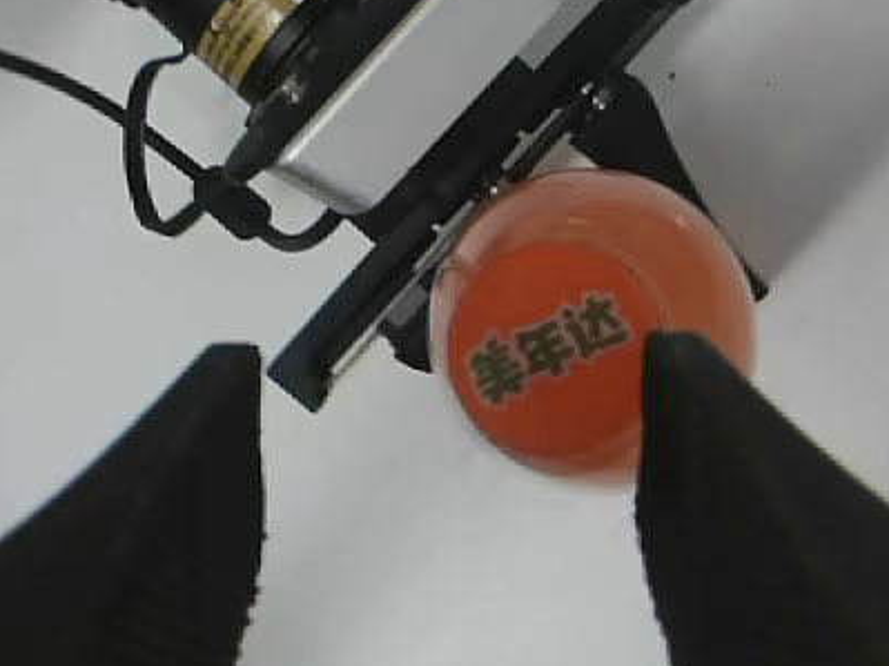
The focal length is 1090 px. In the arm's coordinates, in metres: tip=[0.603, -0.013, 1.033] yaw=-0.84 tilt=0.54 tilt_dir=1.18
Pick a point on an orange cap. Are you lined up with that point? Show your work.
Orange cap: pixel (540, 346)
Going straight down, the gripper lands at: (532, 376)
Offset right in the picture ≈ 0.002 m
Offset up in the picture ≈ 0.005 m
Picture right, in the arm's axes = (cos(yaw), sin(yaw)) = (cos(-0.84), sin(-0.84)) = (0.667, -0.745)
Picture up, in the arm's axes = (-sin(yaw), cos(yaw)) = (0.745, 0.667)
Move = offset right * picture right + offset up * picture up = 0.002 * (0.667, -0.745) + 0.005 * (0.745, 0.667) = (0.005, 0.002) m
New position = tip + move = (0.603, -0.013) + (0.005, 0.002) = (0.608, -0.011) m
Distance to move = sqrt(0.005^2 + 0.002^2) = 0.005 m
Lined up (within 0.02 m)? 0.005 < 0.02, so yes
